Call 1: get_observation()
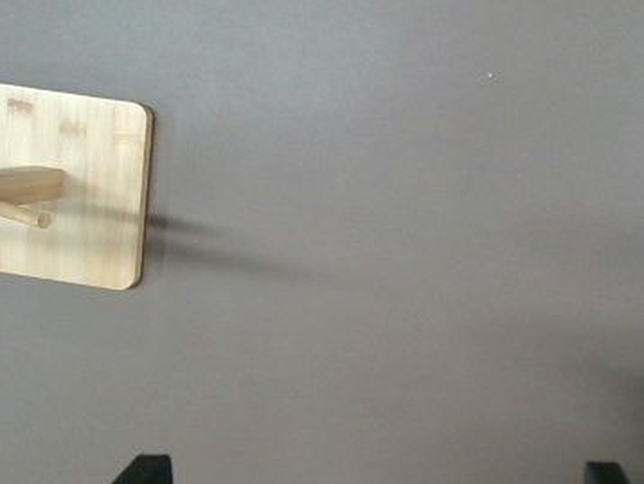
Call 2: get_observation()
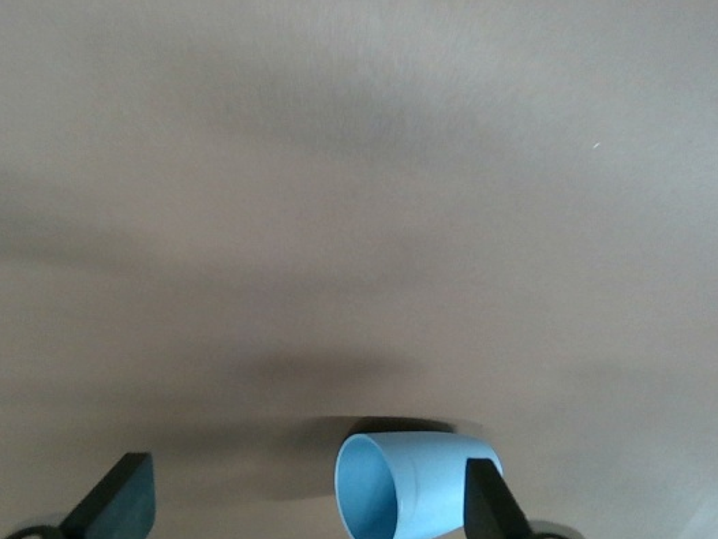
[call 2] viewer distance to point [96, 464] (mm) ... 303
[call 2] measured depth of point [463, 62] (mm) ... 284
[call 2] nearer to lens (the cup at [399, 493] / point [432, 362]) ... cup at [399, 493]
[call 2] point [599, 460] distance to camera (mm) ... 532
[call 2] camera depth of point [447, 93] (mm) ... 288
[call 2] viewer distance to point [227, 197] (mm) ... 266
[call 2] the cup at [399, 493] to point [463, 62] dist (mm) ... 246
